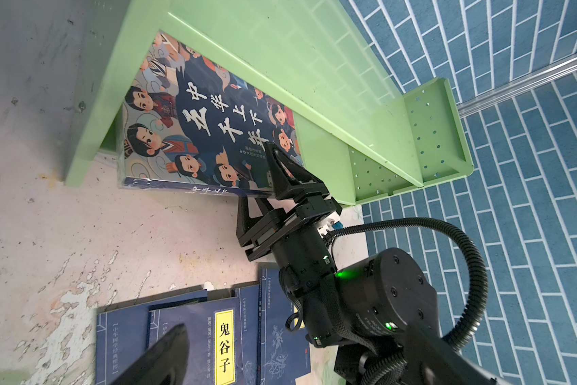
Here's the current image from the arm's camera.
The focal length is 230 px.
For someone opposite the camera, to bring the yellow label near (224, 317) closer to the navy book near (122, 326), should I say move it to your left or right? right
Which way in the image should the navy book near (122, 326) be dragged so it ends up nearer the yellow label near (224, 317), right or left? right
